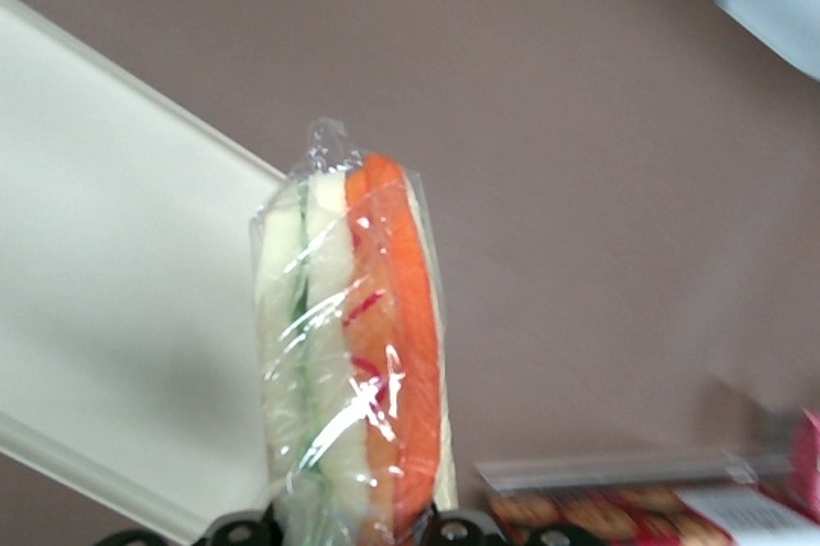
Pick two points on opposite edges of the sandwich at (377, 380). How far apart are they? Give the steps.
Actual size ≈ 4.6 cm
Opposite edges: (262, 387), (444, 377)
Apparent size = √((444 − 262)² + (387 − 377)²) = 182 px
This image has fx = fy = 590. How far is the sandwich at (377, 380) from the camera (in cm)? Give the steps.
Distance from the camera = focal length × actual size / apparent size = 590 × 4.6 / 182 = 14.9 cm
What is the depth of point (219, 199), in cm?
43.2
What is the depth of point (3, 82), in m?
0.405
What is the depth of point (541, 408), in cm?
48.2
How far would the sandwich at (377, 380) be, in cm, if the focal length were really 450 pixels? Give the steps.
Distance from the camera = focal length × actual size / apparent size = 450 × 4.6 / 182 = 11.4 cm
